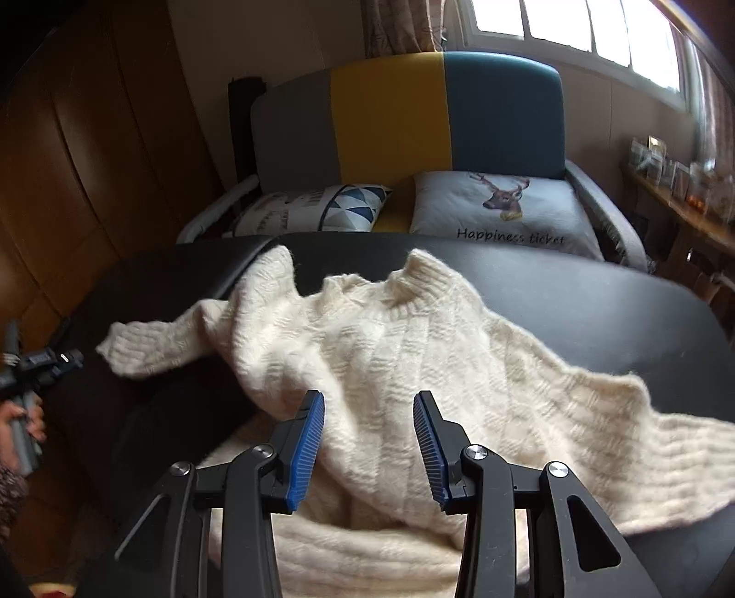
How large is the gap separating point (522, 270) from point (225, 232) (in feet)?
2.94

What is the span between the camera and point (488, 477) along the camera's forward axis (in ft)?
0.21

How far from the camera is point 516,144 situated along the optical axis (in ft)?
2.06

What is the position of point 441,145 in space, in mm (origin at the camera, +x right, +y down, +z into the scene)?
(221, -531, 713)

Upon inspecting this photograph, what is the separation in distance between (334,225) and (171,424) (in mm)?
602

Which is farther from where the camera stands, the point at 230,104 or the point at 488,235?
the point at 230,104

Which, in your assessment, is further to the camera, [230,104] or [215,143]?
[215,143]

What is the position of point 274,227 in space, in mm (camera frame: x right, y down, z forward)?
(-274, -274, 757)

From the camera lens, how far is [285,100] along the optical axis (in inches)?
29.72

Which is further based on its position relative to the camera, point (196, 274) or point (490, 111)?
point (490, 111)

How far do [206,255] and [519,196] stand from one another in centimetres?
75.0

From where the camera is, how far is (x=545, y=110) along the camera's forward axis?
52.7cm

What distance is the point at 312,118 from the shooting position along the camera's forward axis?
77.3 cm

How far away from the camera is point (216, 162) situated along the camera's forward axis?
4.102 ft

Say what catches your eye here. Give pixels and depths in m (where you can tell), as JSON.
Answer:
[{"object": "black table", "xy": [574, 295], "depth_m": 0.277}, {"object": "cluttered shelf", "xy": [680, 184]}, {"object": "cream knitted sweater", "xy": [404, 368]}, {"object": "sofa", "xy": [414, 115], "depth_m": 0.677}]

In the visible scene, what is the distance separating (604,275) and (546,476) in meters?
0.37

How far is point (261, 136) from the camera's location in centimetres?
86.6

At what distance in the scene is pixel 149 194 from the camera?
37.81 inches
